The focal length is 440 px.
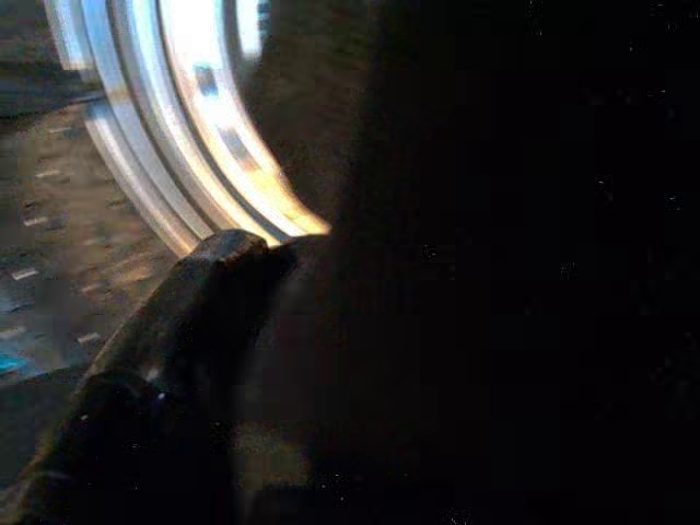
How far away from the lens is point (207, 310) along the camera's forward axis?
0.222ft

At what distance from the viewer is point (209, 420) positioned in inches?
2.42

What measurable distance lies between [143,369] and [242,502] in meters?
0.021

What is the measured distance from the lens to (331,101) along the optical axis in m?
0.113

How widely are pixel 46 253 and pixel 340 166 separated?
0.306 metres

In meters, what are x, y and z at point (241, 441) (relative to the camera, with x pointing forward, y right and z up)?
(0.062, -0.015, -0.025)

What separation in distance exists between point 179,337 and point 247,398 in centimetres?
1.4

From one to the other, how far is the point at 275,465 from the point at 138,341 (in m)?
0.024

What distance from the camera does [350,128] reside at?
0.357 ft

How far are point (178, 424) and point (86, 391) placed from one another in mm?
12

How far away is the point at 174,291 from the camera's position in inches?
2.62

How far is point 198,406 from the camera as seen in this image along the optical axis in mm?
61

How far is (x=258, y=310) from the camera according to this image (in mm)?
80

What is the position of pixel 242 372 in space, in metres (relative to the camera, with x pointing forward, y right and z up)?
(0.070, -0.017, -0.018)

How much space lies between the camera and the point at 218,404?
0.209 feet

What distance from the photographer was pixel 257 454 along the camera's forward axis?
6.0 cm

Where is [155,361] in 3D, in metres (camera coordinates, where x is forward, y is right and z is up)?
(0.058, -0.025, -0.013)
